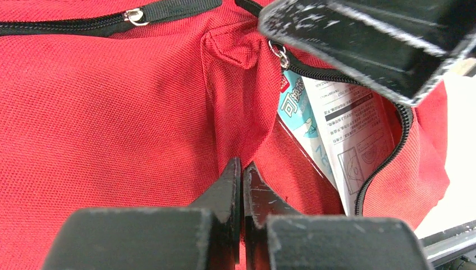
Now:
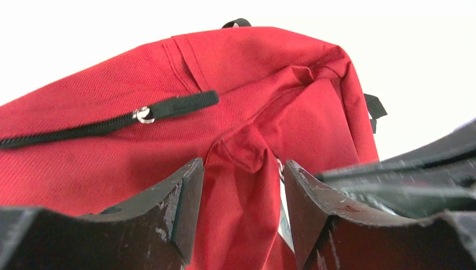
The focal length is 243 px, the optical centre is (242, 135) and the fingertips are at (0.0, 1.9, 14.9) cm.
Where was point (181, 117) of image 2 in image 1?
[176, 20]
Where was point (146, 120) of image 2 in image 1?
[140, 23]
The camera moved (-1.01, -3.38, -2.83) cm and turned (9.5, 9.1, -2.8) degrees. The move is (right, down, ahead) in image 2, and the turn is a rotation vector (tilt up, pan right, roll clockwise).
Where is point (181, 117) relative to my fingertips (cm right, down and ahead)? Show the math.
Same point in image 1: (176, 20)
Lens distortion: small
Without the rotation = (176, 20) rotated by (-9.5, -9.1, 2.8) degrees = (143, 58)
Disparity in y = 58 - 117 = -59 px
Pixels from centre = 58 - 135 = -77 px
Depth = (focal length · move down - pixels from centre · move ahead) / disparity = (243 · (-3.38) - (-77) · (-2.83)) / (-59) = (-821.34 - 217.91) / (-59) = -1039.25 / (-59) = 17.6 cm
Right of the camera = (x - centre x) · depth / focal length = (181 - 242) · 17.6 / 243 = -4.4 cm
Down from the camera = (y - centre y) · depth / focal length = (117 - 135) · 17.6 / 243 = -1.3 cm
Offset = (right, down, depth) - fingertips = (-4.4, -1.3, 17.6) - (0.0, 1.9, 14.9) = (-4.4, -3.2, 2.7) cm
Is that point where the fingertips would close? no
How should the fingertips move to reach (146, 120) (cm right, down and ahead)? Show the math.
Same point in image 1: (140, 23)
Lens distortion: small
Without the rotation = (140, 23) rotated by (-9.5, -9.1, 2.8) degrees = (104, 56)
Disparity in y = 56 - 120 = -64 px
Pixels from centre = 56 - 135 = -79 px
Depth = (focal length · move down - pixels from centre · move ahead) / disparity = (243 · (-3.38) - (-79) · (-2.83)) / (-64) = (-821.34 - 223.57) / (-64) = -1044.91 / (-64) = 16.3 cm
Right of the camera = (x - centre x) · depth / focal length = (146 - 242) · 16.3 / 243 = -6.4 cm
Down from the camera = (y - centre y) · depth / focal length = (120 - 135) · 16.3 / 243 = -1.0 cm
Offset = (right, down, depth) - fingertips = (-6.4, -1.0, 16.3) - (0.0, 1.9, 14.9) = (-6.4, -2.9, 1.4) cm
Is that point where the fingertips would close? no
